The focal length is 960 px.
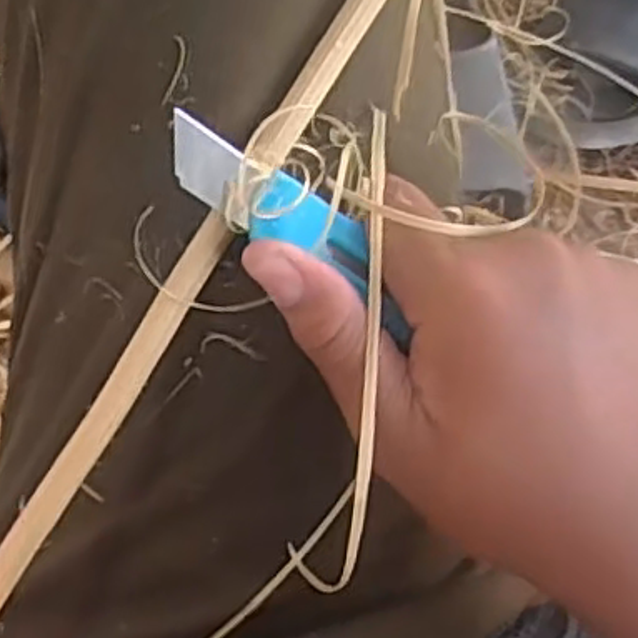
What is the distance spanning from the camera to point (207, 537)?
306mm

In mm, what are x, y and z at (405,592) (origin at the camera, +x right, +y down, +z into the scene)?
(29, 90, 315)

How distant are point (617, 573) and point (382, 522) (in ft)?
0.264

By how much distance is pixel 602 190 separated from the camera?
2.363 ft

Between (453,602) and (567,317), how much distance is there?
120 mm

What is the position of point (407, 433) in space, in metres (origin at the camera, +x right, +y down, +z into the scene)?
(0.024, 0.031, 0.263)

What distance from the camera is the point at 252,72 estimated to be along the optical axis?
264mm

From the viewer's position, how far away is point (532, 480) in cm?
25.7

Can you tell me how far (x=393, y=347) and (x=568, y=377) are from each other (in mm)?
48

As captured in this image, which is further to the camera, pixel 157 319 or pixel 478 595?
pixel 478 595

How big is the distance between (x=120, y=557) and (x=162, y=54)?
0.160m

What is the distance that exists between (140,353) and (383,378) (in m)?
0.067

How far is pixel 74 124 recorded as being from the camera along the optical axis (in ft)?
0.929

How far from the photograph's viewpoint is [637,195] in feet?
2.324

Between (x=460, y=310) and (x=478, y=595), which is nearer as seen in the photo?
(x=460, y=310)

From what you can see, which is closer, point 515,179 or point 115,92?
point 115,92

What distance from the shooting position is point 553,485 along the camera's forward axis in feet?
0.844

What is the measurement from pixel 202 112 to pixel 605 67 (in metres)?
0.470

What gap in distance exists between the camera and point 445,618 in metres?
0.322

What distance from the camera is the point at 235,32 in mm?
261

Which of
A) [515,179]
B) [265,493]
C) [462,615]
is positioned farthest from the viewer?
[515,179]

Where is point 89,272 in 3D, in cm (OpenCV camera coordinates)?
(-7.0, -1.4, 29.8)

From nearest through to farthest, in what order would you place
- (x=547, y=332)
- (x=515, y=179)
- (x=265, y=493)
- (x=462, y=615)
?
(x=547, y=332), (x=265, y=493), (x=462, y=615), (x=515, y=179)
